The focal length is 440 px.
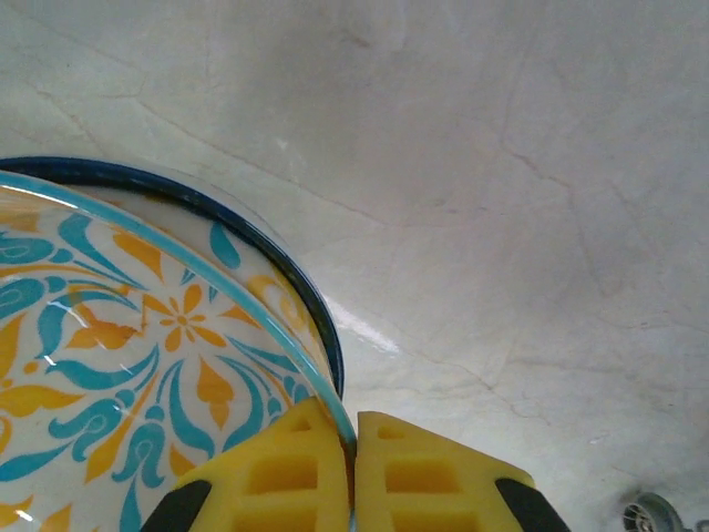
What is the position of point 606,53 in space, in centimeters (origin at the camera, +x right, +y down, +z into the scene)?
(8.3, -6.8, 13.8)

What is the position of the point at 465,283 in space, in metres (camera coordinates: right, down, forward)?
(0.048, 0.006, 0.178)

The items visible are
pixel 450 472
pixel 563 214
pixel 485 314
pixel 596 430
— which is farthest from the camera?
pixel 596 430

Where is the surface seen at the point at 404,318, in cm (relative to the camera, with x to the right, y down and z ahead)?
(2.4, 2.2, 18.3)

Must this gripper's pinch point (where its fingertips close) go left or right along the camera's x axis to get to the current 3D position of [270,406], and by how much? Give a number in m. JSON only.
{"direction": "left", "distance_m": 0.026}

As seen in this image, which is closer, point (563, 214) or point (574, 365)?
point (563, 214)

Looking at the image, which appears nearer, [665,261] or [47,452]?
[47,452]

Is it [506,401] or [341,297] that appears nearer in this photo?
[341,297]

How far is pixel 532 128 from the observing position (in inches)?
5.82

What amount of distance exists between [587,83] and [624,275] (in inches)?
3.43

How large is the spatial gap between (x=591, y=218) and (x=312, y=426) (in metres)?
0.143

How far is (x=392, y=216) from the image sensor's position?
159mm

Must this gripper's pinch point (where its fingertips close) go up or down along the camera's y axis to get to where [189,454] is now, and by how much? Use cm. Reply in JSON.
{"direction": "down", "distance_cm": 2.6}

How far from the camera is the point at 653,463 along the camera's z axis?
26.2 cm

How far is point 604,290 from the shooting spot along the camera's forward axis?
18.9 centimetres

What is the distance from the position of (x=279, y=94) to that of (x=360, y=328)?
96mm

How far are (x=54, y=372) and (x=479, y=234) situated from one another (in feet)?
0.499

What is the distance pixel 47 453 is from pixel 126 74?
4.56 inches

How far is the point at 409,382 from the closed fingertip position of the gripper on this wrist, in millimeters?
114

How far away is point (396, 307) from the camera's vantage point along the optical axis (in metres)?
0.179

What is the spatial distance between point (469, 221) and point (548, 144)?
0.038 meters

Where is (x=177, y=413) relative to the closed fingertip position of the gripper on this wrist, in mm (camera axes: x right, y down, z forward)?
(-57, 13, 49)

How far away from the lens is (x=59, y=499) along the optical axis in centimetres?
13.0

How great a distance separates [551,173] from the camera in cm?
15.7

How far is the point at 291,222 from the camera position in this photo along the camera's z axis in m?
0.155

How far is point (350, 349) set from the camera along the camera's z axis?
0.188 meters

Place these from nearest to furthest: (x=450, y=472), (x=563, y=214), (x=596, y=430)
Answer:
(x=450, y=472)
(x=563, y=214)
(x=596, y=430)
